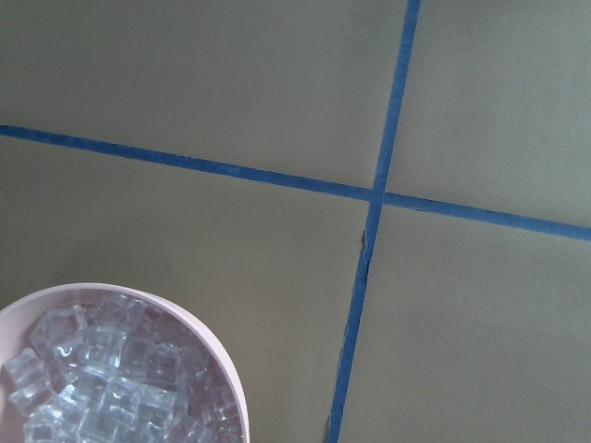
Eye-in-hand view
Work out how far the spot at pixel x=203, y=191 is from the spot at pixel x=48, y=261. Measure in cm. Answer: I get 14.8 centimeters.
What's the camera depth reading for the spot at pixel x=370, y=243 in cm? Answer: Looks like 35.1 centimeters.
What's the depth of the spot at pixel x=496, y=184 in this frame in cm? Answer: Roughly 34.5 centimeters from the viewpoint.
